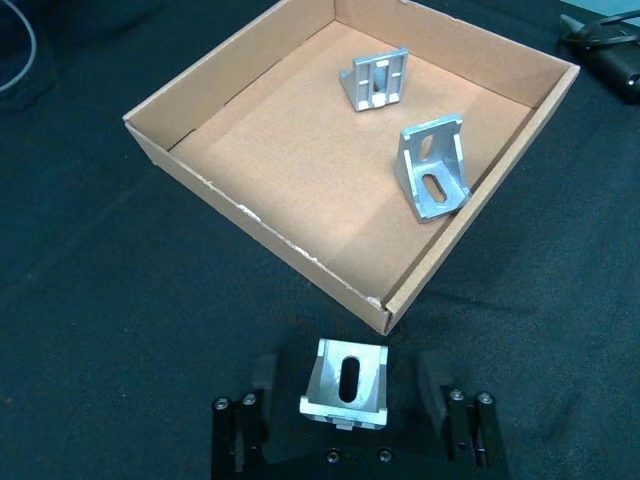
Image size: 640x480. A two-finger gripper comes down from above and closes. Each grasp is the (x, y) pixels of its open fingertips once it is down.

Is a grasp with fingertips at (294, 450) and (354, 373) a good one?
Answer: Yes

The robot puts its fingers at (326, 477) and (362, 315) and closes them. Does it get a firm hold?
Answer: No

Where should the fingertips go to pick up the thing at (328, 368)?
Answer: [[284, 407], [407, 387]]

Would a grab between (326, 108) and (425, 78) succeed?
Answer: Yes

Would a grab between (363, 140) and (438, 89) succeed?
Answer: No

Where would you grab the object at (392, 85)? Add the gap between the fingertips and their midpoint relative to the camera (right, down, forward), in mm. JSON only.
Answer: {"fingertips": [[334, 114], [411, 69]], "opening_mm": 70, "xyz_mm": [39, -105, 276]}

